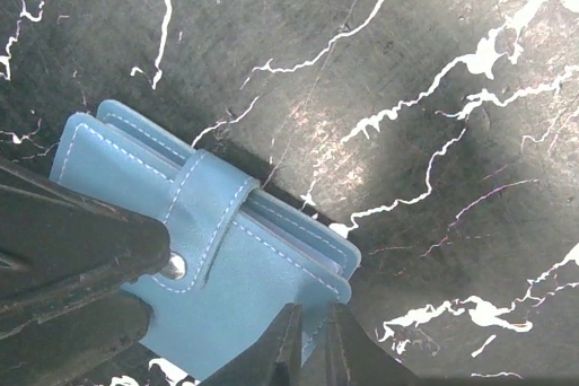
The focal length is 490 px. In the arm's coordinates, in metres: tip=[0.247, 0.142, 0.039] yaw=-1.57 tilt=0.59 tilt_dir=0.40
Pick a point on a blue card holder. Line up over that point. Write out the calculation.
Blue card holder: pixel (263, 260)
Where the gripper would land: (317, 304)
Gap right in the image ≈ -0.017 m
Gap up in the image ≈ 0.013 m
Image right, in the arm's axes = (cos(yaw), sin(yaw)) = (cos(-1.57), sin(-1.57)) = (0.001, -1.000)
Image up, in the arm's axes = (-sin(yaw), cos(yaw)) = (1.000, 0.001)
Move = gap right × image right + gap up × image up = -0.017 × (0.001, -1.000) + 0.013 × (1.000, 0.001) = (0.013, 0.017) m
Goal = tip + move = (0.247, 0.142) + (0.013, 0.017) = (0.260, 0.159) m
Distance to move = √(0.013² + 0.017²) = 0.021 m
Lined up already (within 0.02 m)? 0.021 ≥ 0.02, so no
